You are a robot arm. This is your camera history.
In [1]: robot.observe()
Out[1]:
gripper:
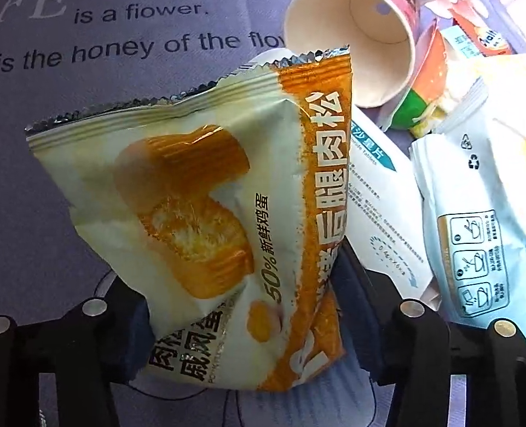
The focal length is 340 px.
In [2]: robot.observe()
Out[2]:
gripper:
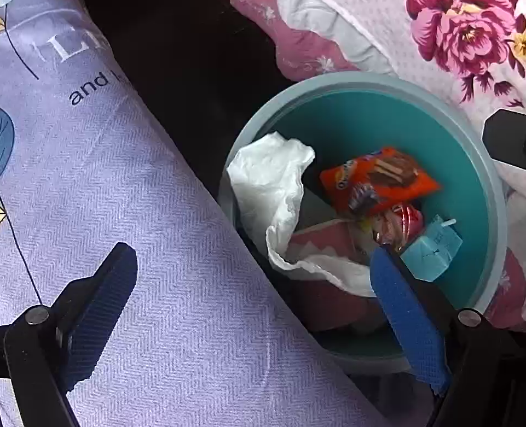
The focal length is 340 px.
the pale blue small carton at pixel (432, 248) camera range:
257 mm
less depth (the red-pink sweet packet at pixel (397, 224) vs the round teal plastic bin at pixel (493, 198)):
The round teal plastic bin
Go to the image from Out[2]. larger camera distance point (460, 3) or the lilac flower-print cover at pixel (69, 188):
Point (460, 3)
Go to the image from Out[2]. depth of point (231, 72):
825 mm
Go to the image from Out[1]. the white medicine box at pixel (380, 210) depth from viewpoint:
143 mm
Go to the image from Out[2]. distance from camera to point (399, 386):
234 mm
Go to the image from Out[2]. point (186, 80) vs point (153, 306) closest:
Point (153, 306)
